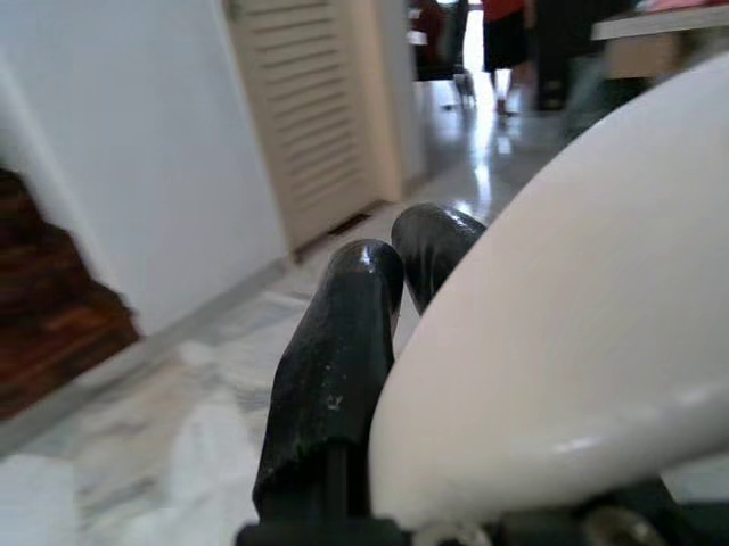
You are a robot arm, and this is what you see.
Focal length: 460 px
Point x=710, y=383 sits 0.053 m from the camera.
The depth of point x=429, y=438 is 0.069 m.
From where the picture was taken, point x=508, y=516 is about 0.060 m away.
